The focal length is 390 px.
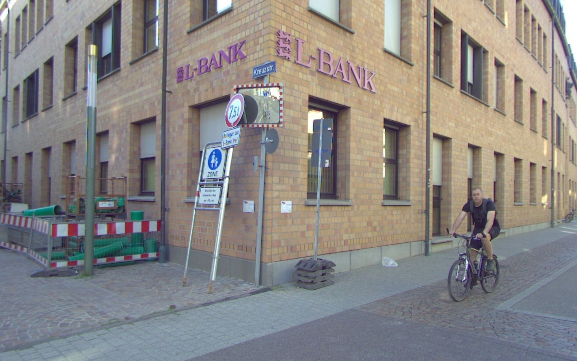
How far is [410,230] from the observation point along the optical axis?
442 inches

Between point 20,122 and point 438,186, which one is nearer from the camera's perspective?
point 438,186

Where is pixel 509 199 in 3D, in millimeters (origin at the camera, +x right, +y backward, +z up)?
(10183, -18863, -860)

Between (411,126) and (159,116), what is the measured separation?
6.92m

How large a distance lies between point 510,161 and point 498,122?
2.46m

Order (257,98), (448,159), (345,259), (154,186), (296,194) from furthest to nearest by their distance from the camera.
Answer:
(448,159)
(154,186)
(345,259)
(296,194)
(257,98)

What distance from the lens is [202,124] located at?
885cm

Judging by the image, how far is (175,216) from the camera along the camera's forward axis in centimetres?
896

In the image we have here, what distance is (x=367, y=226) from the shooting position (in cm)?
953

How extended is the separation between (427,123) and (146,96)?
791 centimetres

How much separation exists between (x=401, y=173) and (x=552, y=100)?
22.3 meters

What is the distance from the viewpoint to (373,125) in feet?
31.8

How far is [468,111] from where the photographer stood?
14.9 metres

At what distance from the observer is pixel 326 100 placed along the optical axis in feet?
28.2

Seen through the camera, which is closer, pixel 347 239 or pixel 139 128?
pixel 347 239

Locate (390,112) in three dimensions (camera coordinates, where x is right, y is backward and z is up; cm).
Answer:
(265, -1045, 170)

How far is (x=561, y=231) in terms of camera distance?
20.0 m

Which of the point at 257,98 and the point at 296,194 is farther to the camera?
the point at 296,194

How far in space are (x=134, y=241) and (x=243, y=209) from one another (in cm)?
343

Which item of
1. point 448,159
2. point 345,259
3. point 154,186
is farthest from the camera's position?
point 448,159

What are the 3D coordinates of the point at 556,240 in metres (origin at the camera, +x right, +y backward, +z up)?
(10.31, -15.90, -2.25)

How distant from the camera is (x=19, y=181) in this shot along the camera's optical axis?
1690 cm

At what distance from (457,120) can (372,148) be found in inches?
227
